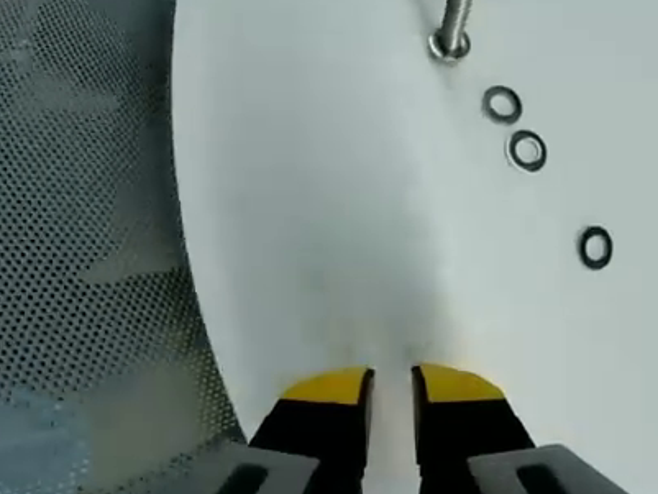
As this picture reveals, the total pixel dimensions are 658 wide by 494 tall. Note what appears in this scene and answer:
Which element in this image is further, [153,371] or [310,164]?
[153,371]

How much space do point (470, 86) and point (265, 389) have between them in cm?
16.4

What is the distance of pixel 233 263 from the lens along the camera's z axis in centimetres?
14.9

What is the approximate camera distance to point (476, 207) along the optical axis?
0.132 metres

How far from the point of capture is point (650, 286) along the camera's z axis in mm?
113

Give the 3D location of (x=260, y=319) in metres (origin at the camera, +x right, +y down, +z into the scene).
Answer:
(-0.030, 0.031, 0.146)

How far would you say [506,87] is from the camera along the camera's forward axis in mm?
132

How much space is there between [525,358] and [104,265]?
0.220 meters

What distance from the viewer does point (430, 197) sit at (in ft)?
0.446

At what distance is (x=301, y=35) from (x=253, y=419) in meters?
0.186

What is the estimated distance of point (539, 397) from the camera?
12.2cm

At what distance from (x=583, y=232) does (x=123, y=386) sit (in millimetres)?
248

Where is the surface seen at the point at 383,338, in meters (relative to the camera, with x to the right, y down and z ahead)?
(0.021, 0.037, 0.136)

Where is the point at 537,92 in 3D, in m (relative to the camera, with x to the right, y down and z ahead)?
(0.096, -0.071, 0.129)

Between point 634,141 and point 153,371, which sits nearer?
point 634,141

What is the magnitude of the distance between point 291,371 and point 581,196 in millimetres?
149

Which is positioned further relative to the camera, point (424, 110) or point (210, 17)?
point (210, 17)

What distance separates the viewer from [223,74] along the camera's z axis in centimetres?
15.8

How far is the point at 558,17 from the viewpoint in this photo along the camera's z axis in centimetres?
12.7

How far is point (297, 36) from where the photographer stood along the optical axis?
15.2cm

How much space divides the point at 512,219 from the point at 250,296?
116 millimetres
